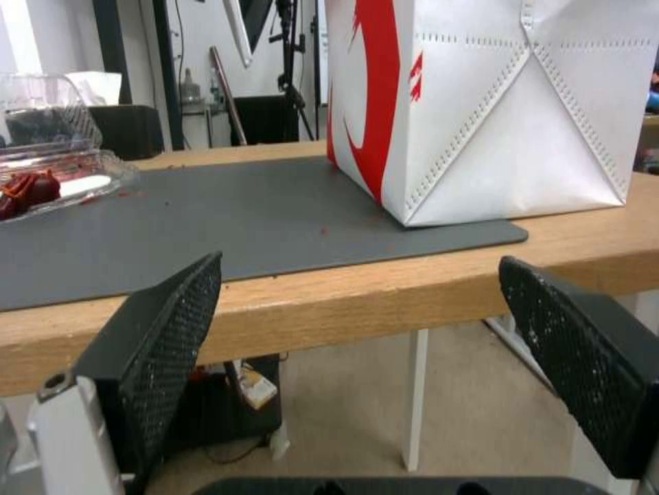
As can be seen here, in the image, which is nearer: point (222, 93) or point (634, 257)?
point (634, 257)

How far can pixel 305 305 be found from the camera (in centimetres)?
15.9

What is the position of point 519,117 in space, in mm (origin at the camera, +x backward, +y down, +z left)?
(-227, -67, -130)

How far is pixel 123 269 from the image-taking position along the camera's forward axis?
8.11 inches

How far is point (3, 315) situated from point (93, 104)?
0.63 meters

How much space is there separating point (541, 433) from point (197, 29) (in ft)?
9.09

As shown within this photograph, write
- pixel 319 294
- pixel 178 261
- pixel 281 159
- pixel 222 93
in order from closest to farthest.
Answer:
pixel 319 294 < pixel 178 261 < pixel 281 159 < pixel 222 93

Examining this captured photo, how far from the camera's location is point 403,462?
1.06m

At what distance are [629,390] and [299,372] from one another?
1.40 metres

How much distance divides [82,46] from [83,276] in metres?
0.87

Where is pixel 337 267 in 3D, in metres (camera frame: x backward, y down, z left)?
(-0.188, 0.009, -0.004)

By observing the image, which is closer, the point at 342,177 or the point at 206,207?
the point at 206,207

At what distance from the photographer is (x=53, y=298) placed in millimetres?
178

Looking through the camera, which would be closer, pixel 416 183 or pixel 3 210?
pixel 416 183

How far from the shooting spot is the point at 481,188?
0.23 meters

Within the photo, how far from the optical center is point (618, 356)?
72 millimetres

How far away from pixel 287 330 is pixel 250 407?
1125mm

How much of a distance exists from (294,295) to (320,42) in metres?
2.43

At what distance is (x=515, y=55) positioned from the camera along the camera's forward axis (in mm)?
217

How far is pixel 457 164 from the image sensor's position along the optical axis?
228 millimetres

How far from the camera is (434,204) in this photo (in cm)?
23.1

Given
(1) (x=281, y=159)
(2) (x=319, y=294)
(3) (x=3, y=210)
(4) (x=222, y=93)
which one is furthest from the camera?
(4) (x=222, y=93)

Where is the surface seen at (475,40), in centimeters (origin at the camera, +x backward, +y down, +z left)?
(-21.1, -9.9, -9.3)
